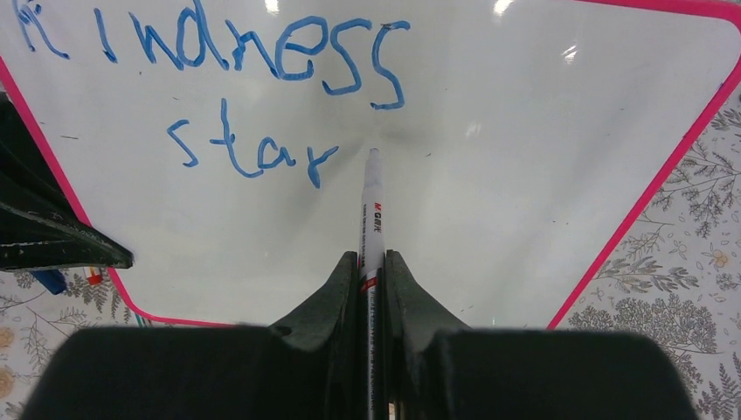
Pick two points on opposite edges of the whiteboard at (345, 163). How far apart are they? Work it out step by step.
Physical span ~ 35.2 cm
Edge pixels: (50, 163), (671, 163)
Span in pixels = 671 - 50 = 621 px
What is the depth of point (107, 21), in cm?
16.8
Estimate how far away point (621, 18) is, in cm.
15.9
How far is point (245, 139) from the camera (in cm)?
20.5
